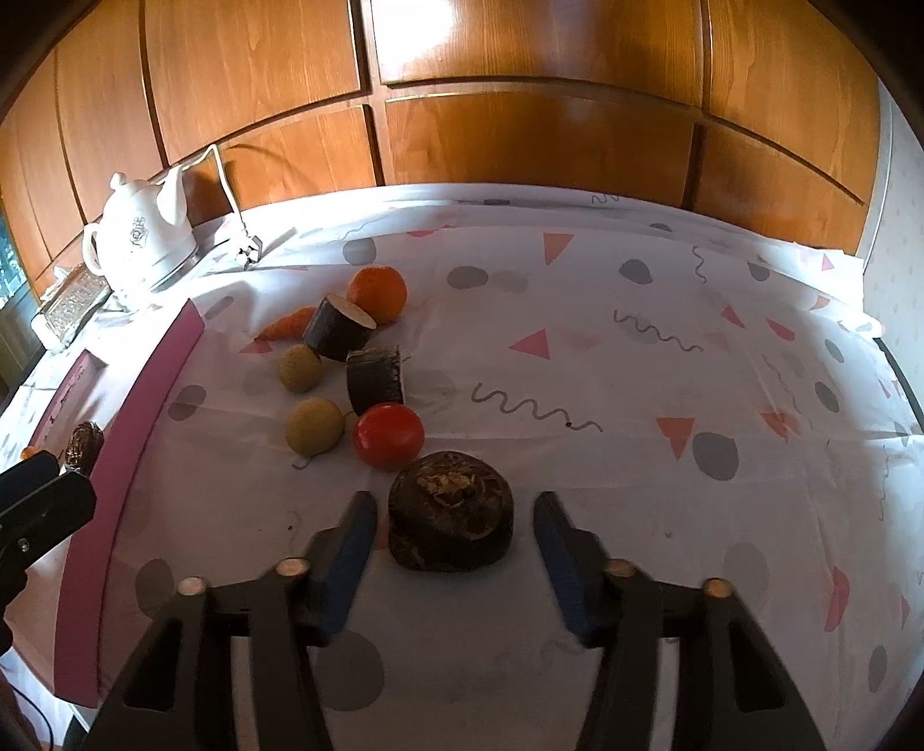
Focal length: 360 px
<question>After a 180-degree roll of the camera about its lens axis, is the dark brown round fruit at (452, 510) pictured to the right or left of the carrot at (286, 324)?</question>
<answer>left</answer>
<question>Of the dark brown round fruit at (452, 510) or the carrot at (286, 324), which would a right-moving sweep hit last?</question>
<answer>the dark brown round fruit</answer>
